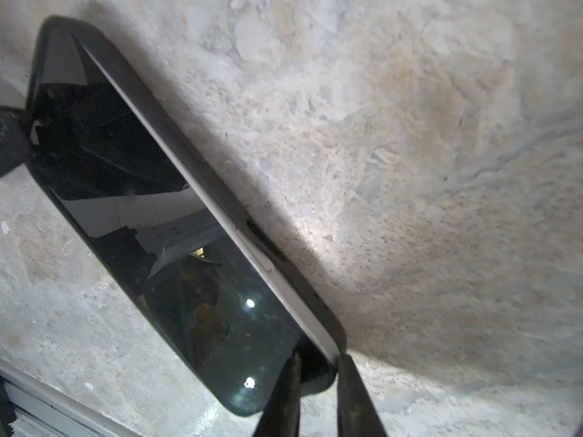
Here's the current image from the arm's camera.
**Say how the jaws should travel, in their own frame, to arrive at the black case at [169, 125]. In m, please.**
0.049 to the left; 0.072 up; 0.037 forward

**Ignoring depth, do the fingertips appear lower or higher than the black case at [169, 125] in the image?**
lower

